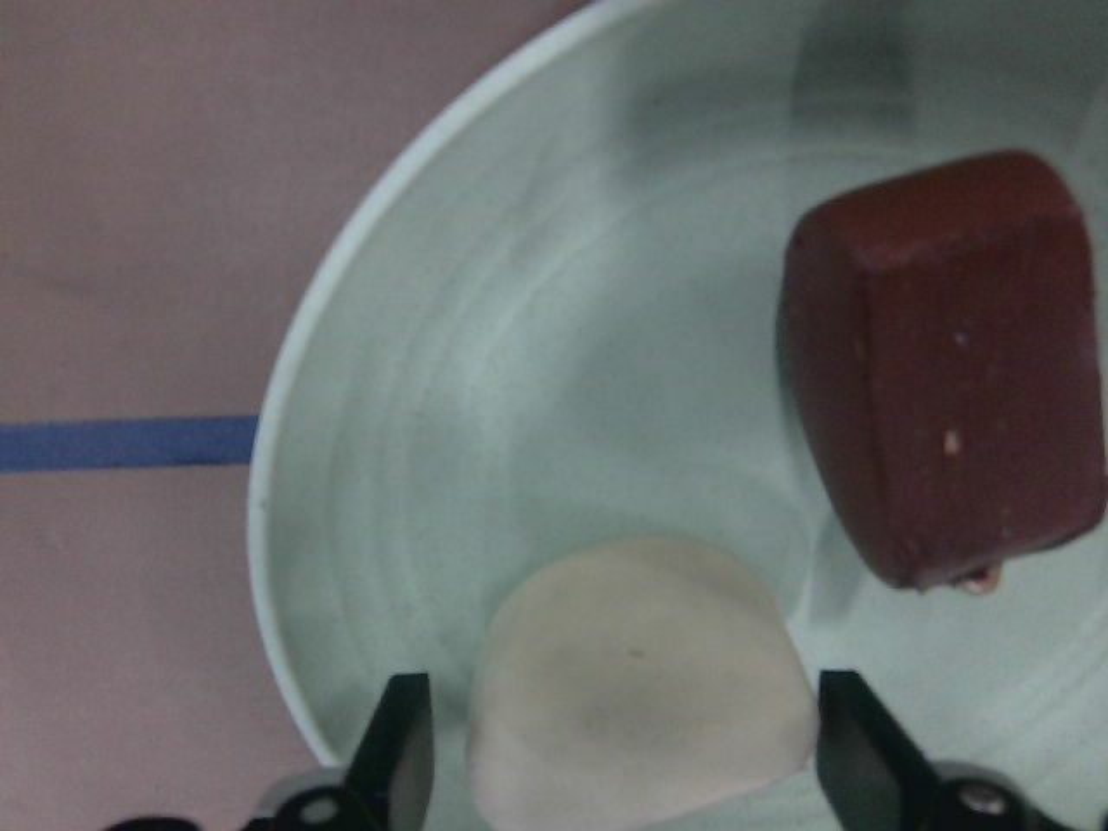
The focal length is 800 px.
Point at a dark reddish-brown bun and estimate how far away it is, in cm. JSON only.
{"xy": [944, 364], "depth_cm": 10.4}
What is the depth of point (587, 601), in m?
0.138
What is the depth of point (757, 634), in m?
0.134
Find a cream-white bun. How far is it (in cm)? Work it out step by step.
Location: (641, 691)
Endpoints: (470, 733), (787, 635)
Apparent size = sqrt((787 - 470)**2 + (733 - 635)**2) = 332 px
Actual size ~ 5.7 cm
Depth = focal length * actual size / apparent size = 800 * 5.7 / 332 = 13.7 cm
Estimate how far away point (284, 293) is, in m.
0.140
